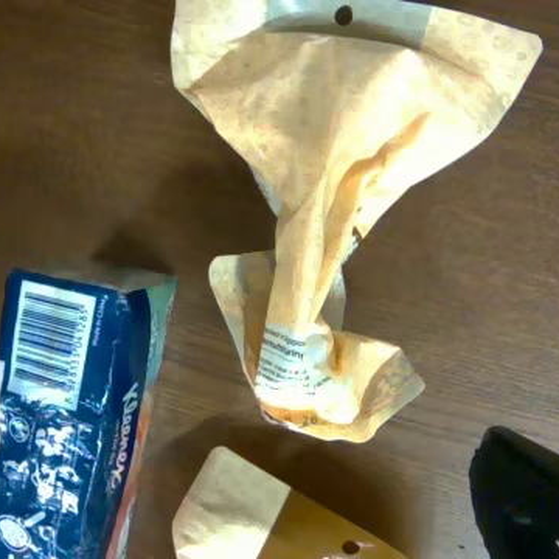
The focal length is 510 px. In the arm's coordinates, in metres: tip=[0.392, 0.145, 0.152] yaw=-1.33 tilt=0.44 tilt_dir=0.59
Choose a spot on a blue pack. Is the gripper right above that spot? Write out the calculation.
Blue pack: at (67, 420)
Going straight down, the gripper lands at: (266, 359)
Gap right in the image ≈ -0.075 m
Gap up in the image ≈ -0.026 m
Image right, in the arm's axes = (cos(yaw), sin(yaw)) = (cos(-1.33), sin(-1.33)) = (0.238, -0.971)
Image up, in the arm's axes = (-sin(yaw), cos(yaw)) = (0.971, 0.238)
Move = gap right * image right + gap up * image up = -0.075 * (0.238, -0.971) + (-0.026) * (0.971, 0.238) = (-0.043, 0.067) m
New position = tip + move = (0.392, 0.145) + (-0.043, 0.067) = (0.349, 0.212) m
Length of the move = sqrt((-0.043)^2 + 0.067^2) = 0.080 m
Lined up (within 0.02 m)? 0.080 >= 0.02, so no
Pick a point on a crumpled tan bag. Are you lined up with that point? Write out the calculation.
Crumpled tan bag: at (336, 233)
Going straight down, the gripper lands at: (266, 359)
Gap right in the image ≈ 0.025 m
Gap up in the image ≈ 0.048 m
Image right, in the arm's axes = (cos(yaw), sin(yaw)) = (cos(-1.33), sin(-1.33)) = (0.238, -0.971)
Image up, in the arm's axes = (-sin(yaw), cos(yaw)) = (0.971, 0.238)
Move = gap right * image right + gap up * image up = 0.025 * (0.238, -0.971) + 0.048 * (0.971, 0.238) = (0.053, -0.013) m
New position = tip + move = (0.392, 0.145) + (0.053, -0.013) = (0.445, 0.132) m
Length of the move = sqrt(0.053^2 + (-0.013)^2) = 0.055 m
Lined up (within 0.02 m)? 0.055 >= 0.02, so no
